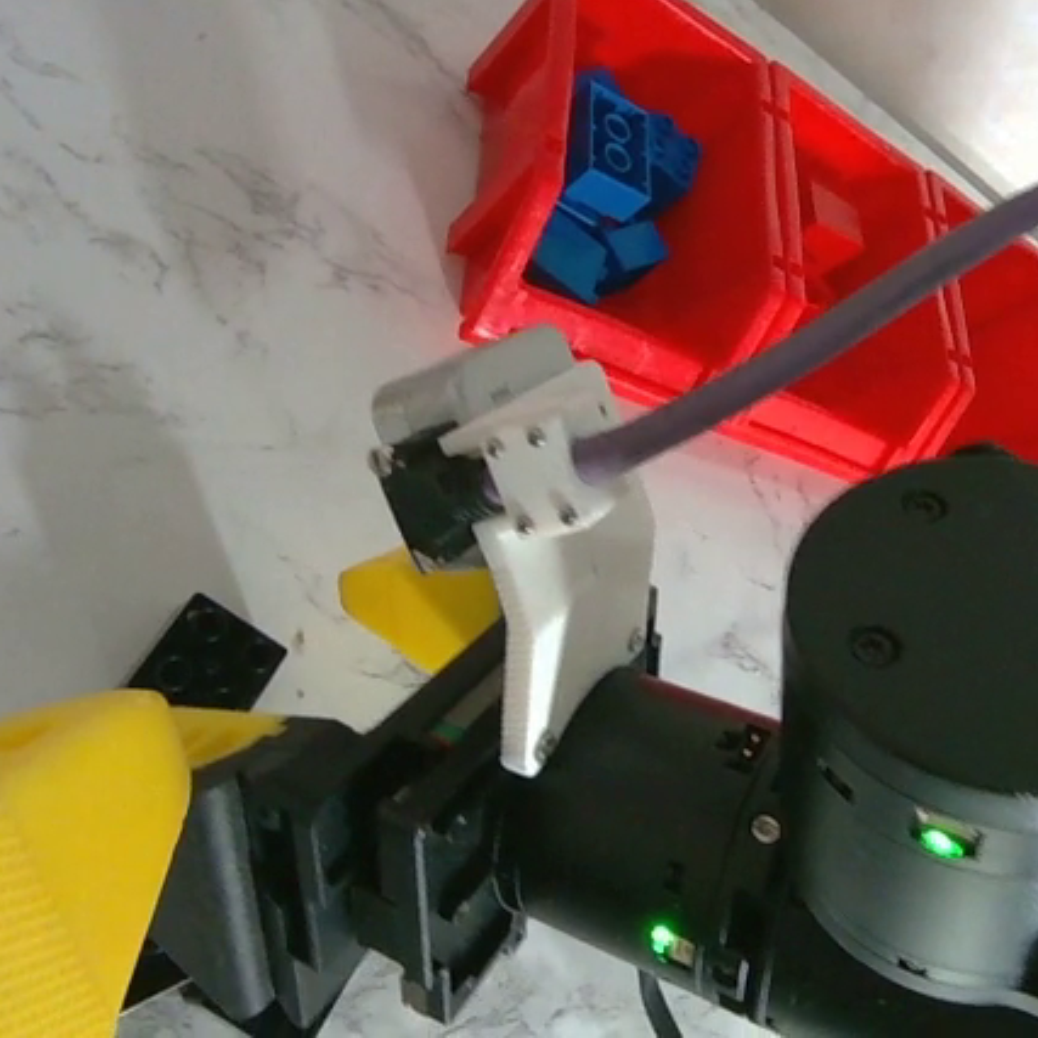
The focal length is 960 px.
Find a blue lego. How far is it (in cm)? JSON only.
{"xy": [608, 185], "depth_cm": 38.6}
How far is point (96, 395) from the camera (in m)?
0.287
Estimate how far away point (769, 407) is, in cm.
42.7
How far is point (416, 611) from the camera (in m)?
0.270
